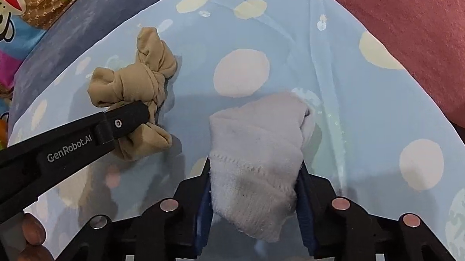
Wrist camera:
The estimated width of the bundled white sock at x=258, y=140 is 0.039m.
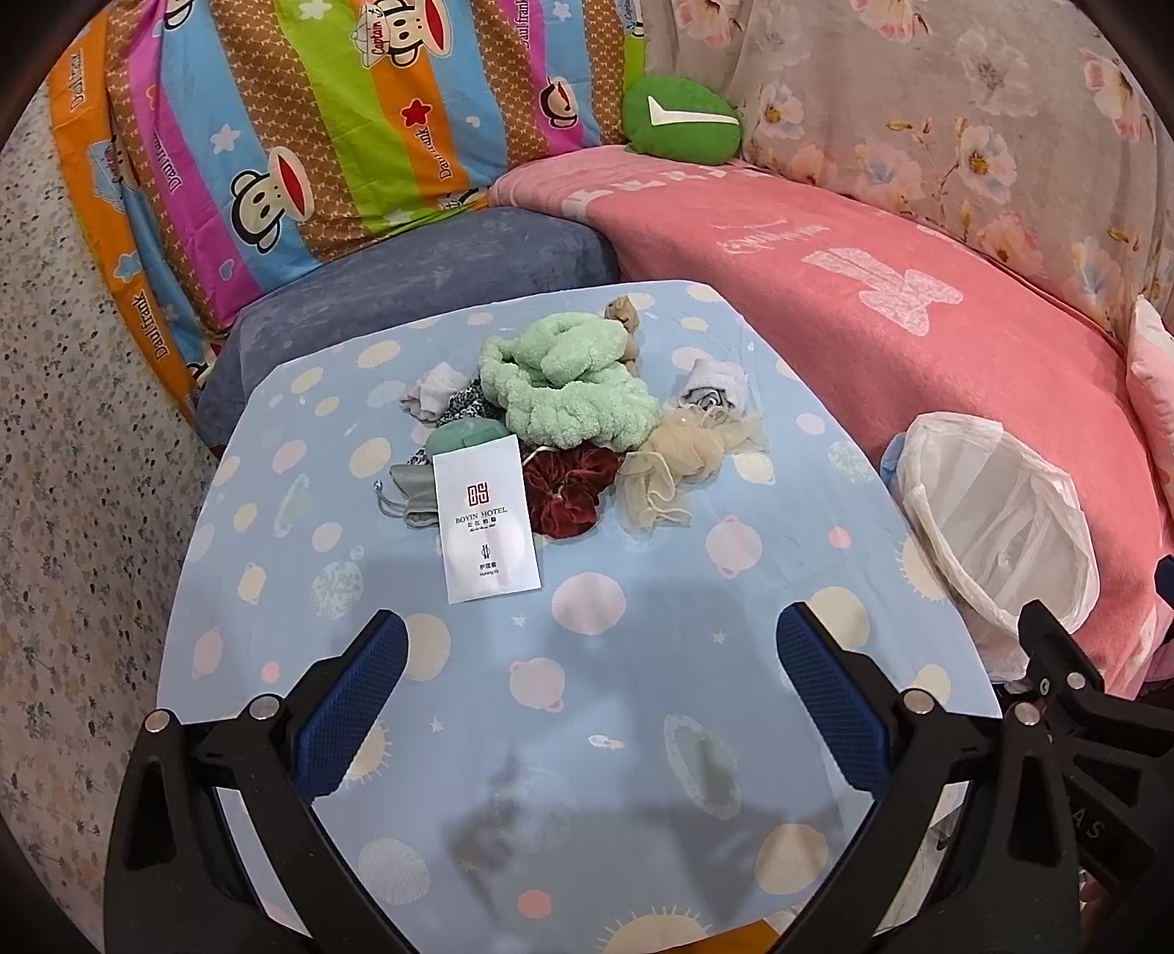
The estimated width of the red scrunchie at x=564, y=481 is 0.058m.
